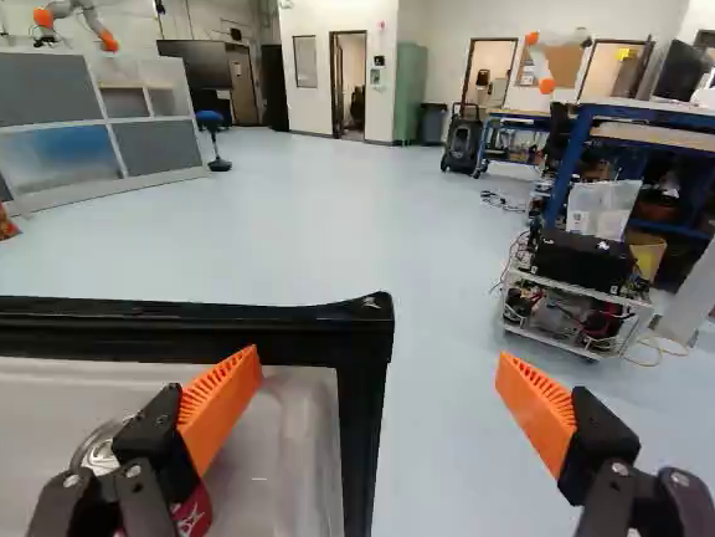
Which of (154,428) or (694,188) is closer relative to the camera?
(154,428)

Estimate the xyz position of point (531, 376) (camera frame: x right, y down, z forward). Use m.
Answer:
(0.090, 0.055, 0.141)

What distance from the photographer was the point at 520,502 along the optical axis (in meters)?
0.745

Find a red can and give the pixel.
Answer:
[194,518]

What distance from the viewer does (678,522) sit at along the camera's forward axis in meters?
0.071

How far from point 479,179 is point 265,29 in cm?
771.3

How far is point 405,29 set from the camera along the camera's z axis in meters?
6.274

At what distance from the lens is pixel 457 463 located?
0.850m

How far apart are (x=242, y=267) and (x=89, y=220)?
1679mm

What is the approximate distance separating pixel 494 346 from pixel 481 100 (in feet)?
23.485

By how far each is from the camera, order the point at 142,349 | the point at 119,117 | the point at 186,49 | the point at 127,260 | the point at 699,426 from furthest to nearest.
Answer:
the point at 186,49 → the point at 119,117 → the point at 127,260 → the point at 699,426 → the point at 142,349

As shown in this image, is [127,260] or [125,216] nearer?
[127,260]

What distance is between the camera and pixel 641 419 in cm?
94.3

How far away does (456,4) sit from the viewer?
6.264m

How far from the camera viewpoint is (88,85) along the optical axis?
288.3cm

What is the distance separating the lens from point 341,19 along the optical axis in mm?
6618

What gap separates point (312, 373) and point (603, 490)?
146 millimetres

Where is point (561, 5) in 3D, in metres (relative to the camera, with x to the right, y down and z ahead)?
(3.784, -4.867, 5.384)
